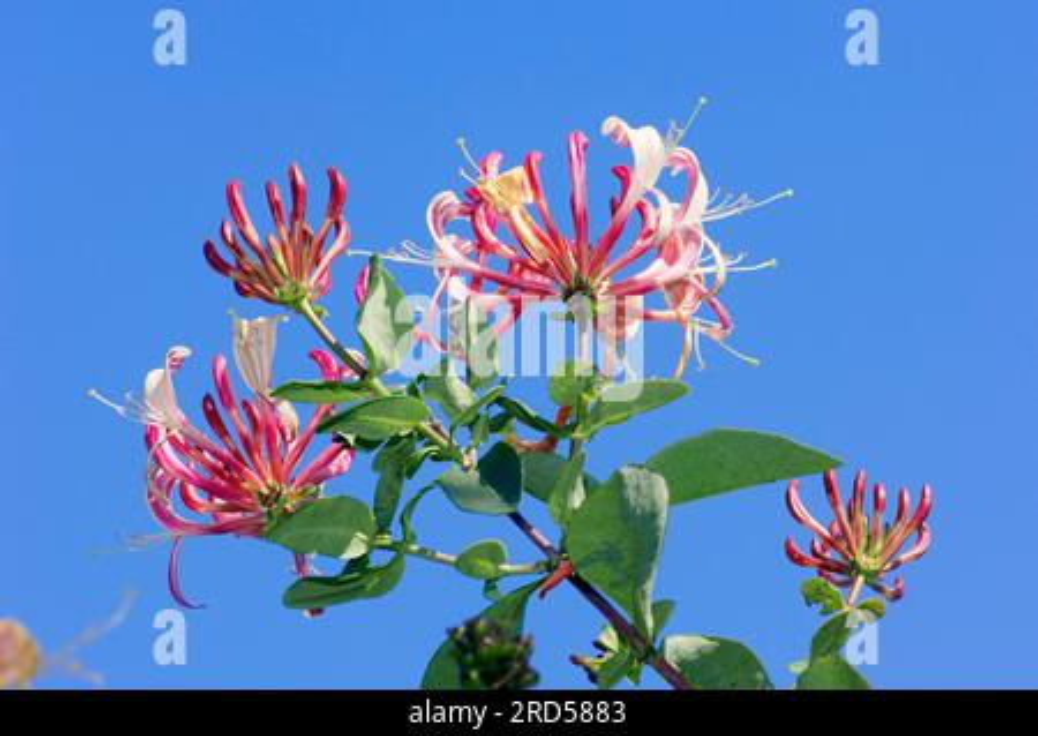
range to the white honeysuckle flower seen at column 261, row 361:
64.9 cm
